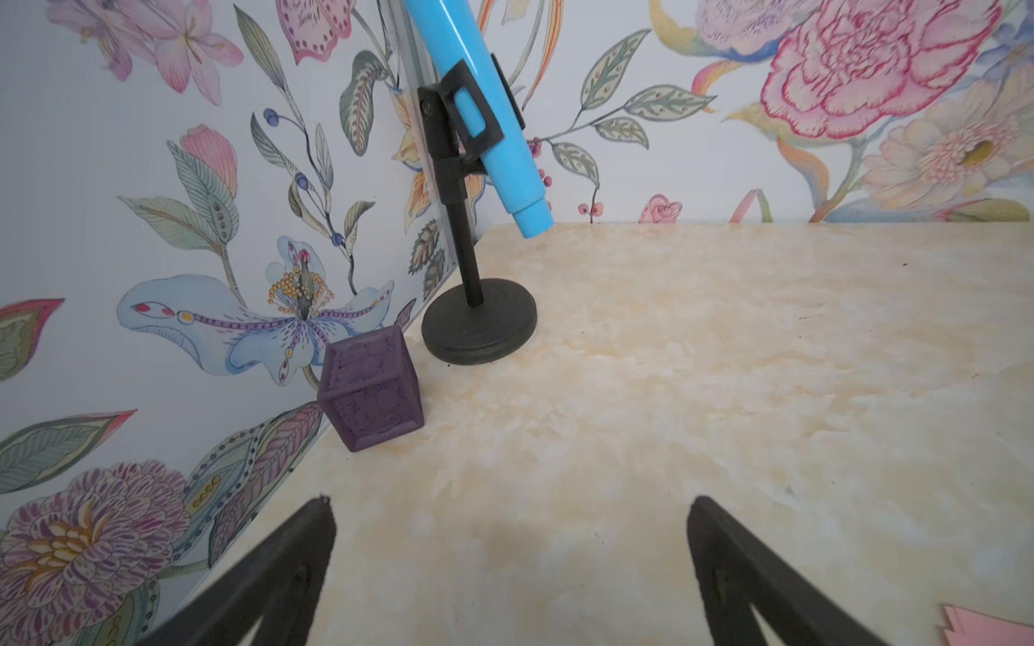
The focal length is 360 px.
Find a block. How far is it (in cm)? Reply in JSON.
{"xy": [368, 395], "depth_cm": 24.5}
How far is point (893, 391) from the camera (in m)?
0.23
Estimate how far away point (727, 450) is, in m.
0.22
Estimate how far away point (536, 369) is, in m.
0.30
